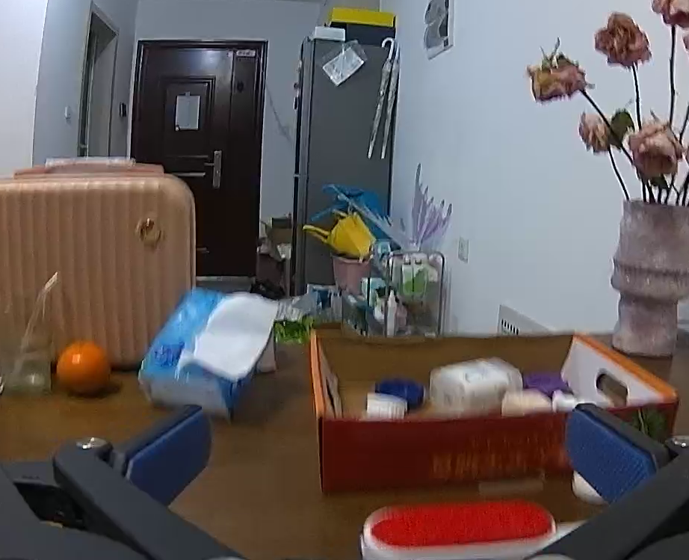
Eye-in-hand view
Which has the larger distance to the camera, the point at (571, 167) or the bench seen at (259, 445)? the point at (571, 167)
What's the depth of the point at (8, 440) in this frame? 45.4 centimetres
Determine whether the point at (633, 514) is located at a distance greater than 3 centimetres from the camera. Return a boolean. true
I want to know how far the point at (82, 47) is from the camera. 307.0 centimetres
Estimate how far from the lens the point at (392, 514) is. 35.4 centimetres
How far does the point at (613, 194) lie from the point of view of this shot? 119.3 centimetres
